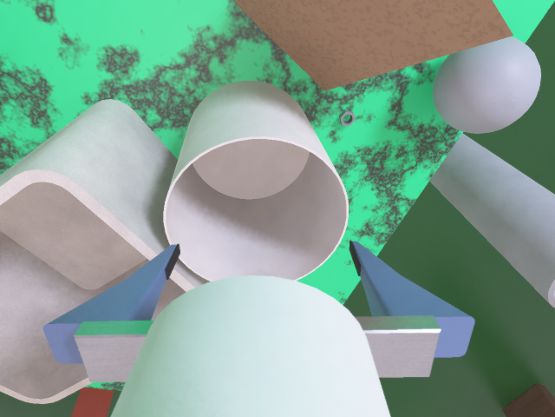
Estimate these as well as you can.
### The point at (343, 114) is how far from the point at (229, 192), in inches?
around 4.0 in

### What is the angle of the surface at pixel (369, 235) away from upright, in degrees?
around 90 deg

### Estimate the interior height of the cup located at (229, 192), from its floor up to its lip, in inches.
around 3.7 in

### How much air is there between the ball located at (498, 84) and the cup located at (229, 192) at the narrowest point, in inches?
around 3.1 in

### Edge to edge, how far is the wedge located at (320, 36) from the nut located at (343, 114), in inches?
around 0.8 in

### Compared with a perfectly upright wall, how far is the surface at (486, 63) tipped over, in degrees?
around 38 deg

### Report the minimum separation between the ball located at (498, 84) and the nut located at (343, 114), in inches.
around 2.0 in

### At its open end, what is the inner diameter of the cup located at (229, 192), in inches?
around 3.4 in

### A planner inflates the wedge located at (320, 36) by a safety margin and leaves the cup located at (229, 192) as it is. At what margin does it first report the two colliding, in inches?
around 0.7 in

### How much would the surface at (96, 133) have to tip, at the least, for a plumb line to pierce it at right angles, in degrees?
around 90 deg

